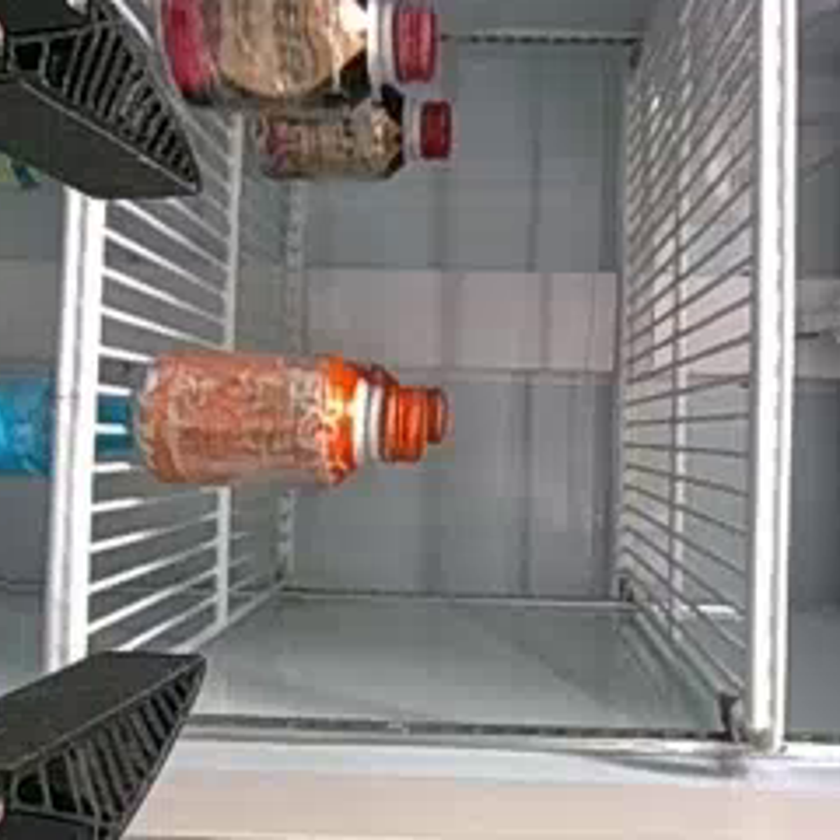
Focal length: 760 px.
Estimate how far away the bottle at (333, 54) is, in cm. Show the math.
Physical span ≈ 12.8 cm
Edges: (166, 54), (435, 54)
Apparent span = 435 − 166 = 269 px
Distance = focal length × physical span / apparent span = 760 × 12.8 / 269 = 36.2 cm
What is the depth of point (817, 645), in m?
0.505
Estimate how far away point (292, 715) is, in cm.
35.8
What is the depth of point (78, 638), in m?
0.303
